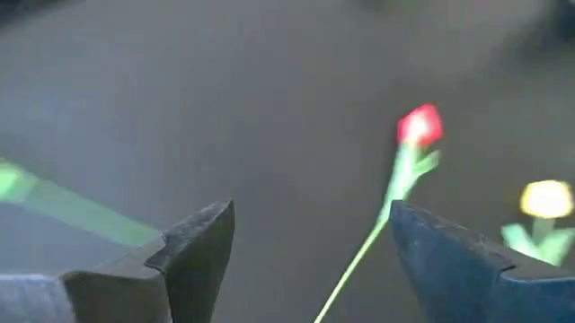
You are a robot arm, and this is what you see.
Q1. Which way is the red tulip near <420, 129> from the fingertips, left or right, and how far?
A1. Right by 14.2 centimetres.

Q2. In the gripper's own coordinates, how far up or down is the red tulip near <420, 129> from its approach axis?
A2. Down by 2.2 centimetres.

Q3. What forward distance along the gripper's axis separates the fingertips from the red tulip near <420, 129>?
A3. Approximately 23.6 centimetres.

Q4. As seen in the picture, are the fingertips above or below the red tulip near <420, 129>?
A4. Below.

